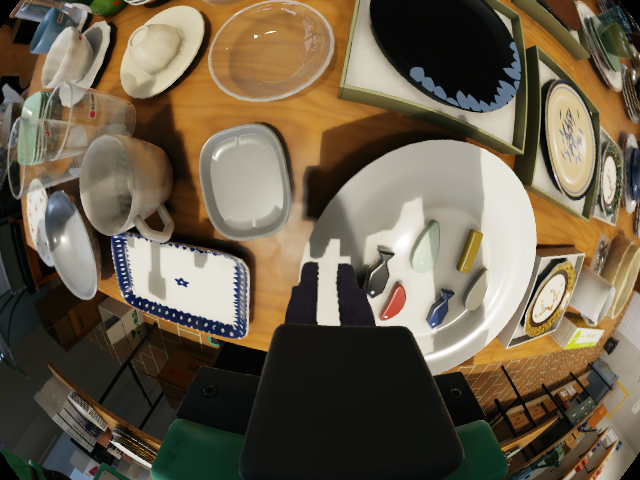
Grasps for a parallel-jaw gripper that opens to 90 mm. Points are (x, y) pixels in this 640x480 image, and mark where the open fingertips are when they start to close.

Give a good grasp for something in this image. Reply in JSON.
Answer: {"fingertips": [[454, 246], [479, 252]]}

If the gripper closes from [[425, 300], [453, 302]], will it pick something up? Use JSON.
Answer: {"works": true}

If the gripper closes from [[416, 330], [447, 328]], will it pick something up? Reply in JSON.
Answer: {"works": false, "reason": "misses"}

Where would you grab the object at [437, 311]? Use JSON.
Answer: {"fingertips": [[422, 306], [452, 307]]}

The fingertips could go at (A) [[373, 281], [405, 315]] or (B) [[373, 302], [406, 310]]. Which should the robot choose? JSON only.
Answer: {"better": "B", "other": "blocked"}

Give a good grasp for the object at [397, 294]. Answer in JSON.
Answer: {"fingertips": [[381, 322], [404, 273]]}

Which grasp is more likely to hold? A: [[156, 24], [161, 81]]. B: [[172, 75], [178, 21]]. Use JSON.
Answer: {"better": "A", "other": "slips"}

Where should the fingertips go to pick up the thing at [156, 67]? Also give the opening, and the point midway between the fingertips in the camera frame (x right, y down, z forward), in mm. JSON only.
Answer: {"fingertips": [[162, 72], [171, 21]], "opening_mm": 68, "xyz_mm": [-156, -198, 138]}

